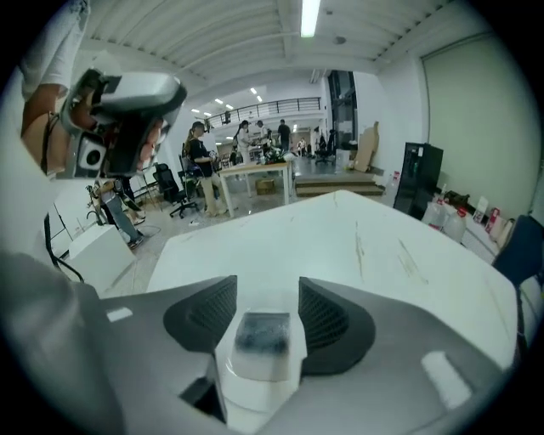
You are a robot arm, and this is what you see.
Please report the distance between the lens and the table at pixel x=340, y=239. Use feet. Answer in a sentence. The table at pixel x=340, y=239 appears at a camera distance of 0.9 ft.
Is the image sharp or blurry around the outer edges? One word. Blurry
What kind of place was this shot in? It's a large indoor workshop or office-like space with people and desks in the background.
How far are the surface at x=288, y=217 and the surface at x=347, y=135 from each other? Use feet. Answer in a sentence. Measured in 3D, the distance from the surface at x=288, y=217 to the surface at x=347, y=135 is 18.8 ft.
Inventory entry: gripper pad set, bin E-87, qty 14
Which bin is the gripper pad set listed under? The gripper pad set is listed under bin E-87.
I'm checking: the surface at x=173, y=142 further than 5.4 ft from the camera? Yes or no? Yes.
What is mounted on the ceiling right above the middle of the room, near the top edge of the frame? a lit tube light
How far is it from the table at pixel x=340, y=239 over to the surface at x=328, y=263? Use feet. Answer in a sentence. The distance from the table at pixel x=340, y=239 to the surface at x=328, y=263 is 0.3 ft.
